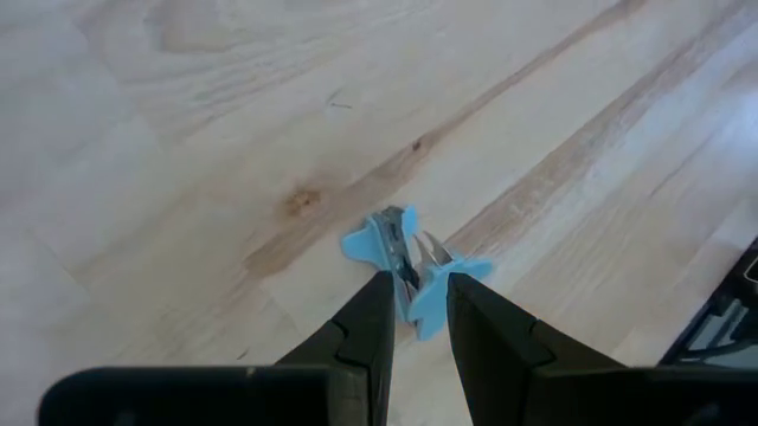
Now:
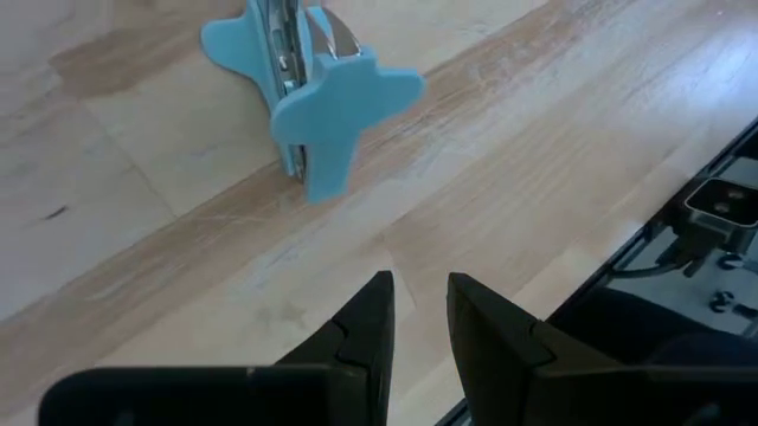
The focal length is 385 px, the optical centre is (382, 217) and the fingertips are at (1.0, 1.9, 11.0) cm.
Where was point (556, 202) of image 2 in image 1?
[608, 292]
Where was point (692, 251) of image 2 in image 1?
out of view
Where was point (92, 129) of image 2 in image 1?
[264, 298]
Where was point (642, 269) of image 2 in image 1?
[719, 345]
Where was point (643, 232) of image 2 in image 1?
[710, 307]
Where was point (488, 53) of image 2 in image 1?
[522, 190]
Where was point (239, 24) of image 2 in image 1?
[365, 232]
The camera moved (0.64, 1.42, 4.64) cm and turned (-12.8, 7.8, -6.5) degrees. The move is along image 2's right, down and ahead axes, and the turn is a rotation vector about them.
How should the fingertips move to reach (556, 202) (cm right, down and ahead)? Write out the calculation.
Same point in image 1: (608, 292)
Lens distortion: small
Without the rotation = (608, 292) rotated by (12.8, -7.8, 6.5) degrees = (534, 223)
Parallax in x = 534 - 556 = -22 px
Pixels from centre = 534 - 382 = 152 px
Depth = (focal length * move right - pixels from centre * move ahead) / parallax = (385 * 0.64 - 152 * 4.64) / (-22) = (246.4 - 705.28) / (-22) = -458.88 / (-22) = 20.9 cm
Right of the camera = (x - centre x) * depth / focal length = (556 - 382) * 20.9 / 385 = 9.4 cm
Down from the camera = (y - centre y) * depth / focal length = (202 - 217) * 20.9 / 385 = -0.8 cm
Offset = (right, down, depth) - fingertips = (9.4, -0.8, 20.9) - (1.0, 1.9, 11.0) = (8.4, -2.7, 9.9) cm
Between the fingers? no
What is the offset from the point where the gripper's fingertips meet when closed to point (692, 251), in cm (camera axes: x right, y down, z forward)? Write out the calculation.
Same point in image 1: out of view, so can't triangulate
Depth by eye ~ 27.1 cm
Right of the camera ~ 22.2 cm
Down from the camera ~ 2.4 cm
Offset = (right, down, depth) - fingertips = (22.2, 2.4, 27.1) - (1.0, 1.9, 11.0) = (21.2, 0.5, 16.1) cm
Between the fingers? no
